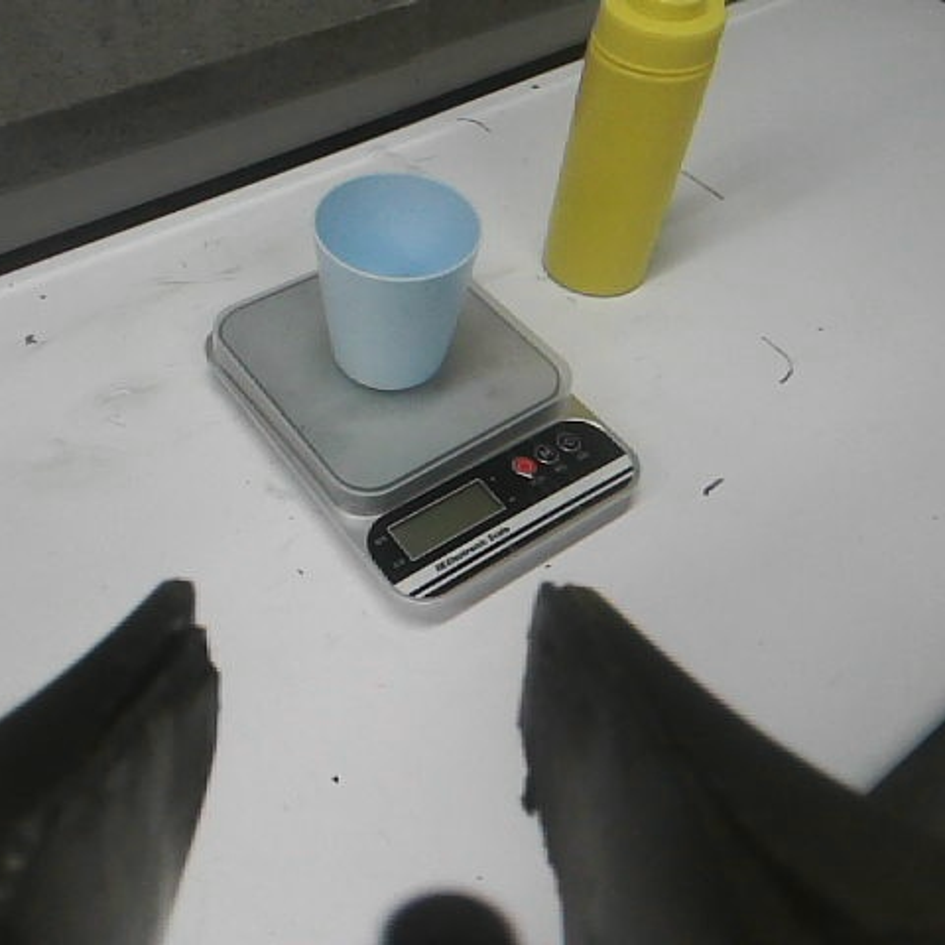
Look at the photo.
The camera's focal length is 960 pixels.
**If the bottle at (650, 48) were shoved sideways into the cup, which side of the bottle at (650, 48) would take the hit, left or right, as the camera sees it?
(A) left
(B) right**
(A) left

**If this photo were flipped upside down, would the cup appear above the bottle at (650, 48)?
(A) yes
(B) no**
(A) yes

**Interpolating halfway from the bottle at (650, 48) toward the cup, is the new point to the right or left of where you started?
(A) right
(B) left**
(B) left

